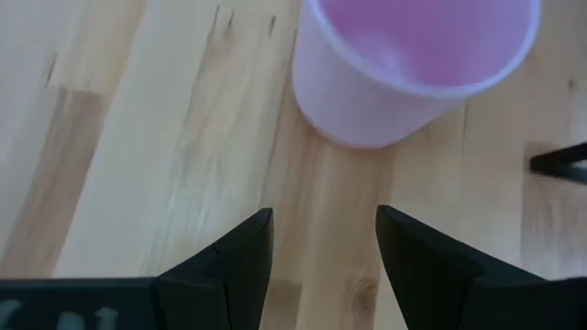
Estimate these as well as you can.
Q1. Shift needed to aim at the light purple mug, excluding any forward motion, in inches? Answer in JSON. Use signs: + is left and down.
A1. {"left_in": -2.2, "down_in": -2.2}

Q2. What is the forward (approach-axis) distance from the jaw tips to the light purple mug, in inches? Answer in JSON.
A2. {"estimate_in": 4.4}

